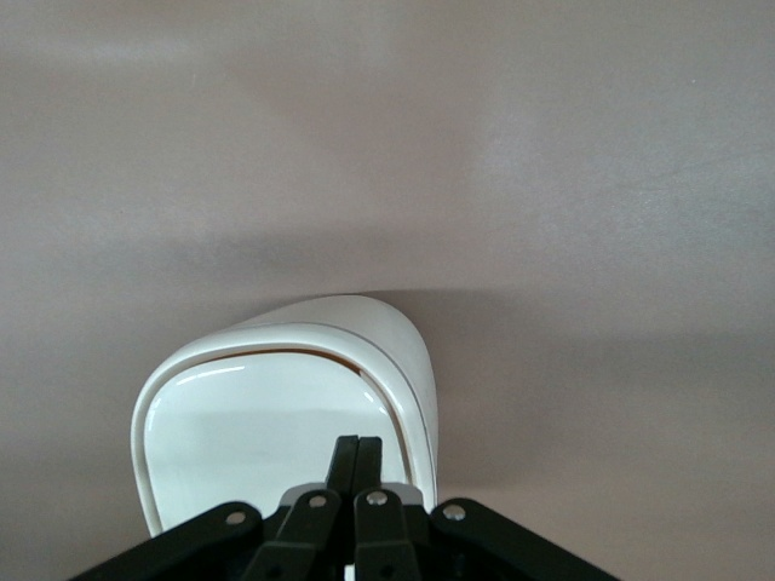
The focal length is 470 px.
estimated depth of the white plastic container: 194 mm
